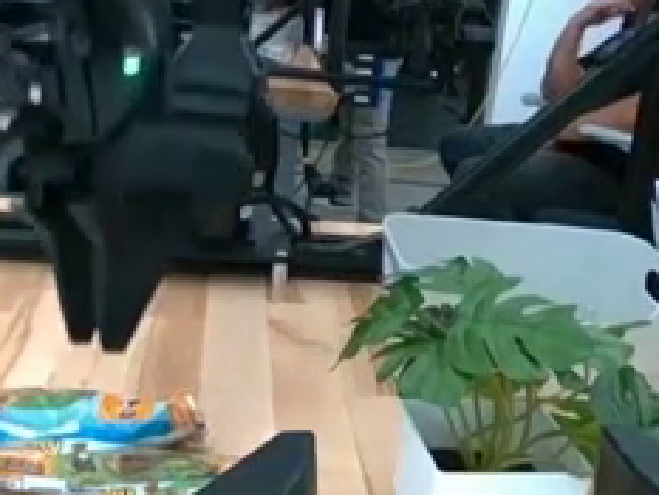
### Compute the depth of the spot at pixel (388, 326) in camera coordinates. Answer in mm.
~367 mm

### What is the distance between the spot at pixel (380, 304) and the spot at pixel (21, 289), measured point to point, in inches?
~15.5 in

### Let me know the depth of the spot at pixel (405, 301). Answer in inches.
~14.6 in

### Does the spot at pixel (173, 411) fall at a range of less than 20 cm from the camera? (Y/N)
N

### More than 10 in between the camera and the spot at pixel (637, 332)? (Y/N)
Y

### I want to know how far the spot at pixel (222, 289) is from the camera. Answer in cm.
~72.6 cm

